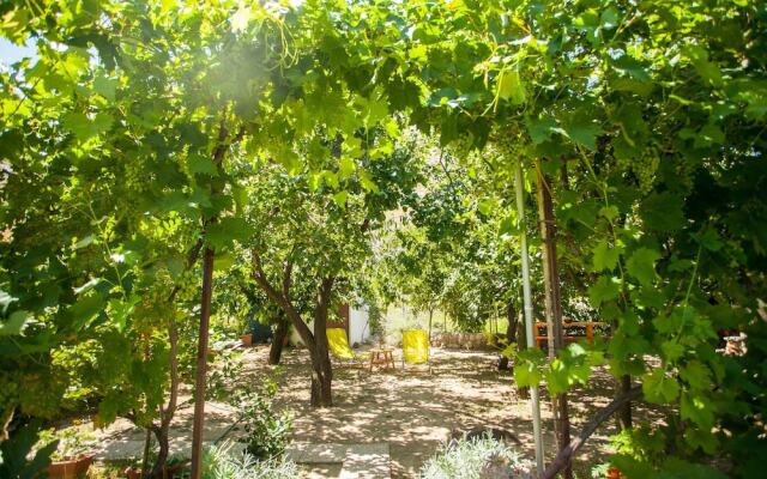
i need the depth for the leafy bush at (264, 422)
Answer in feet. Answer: About 15.4 feet.
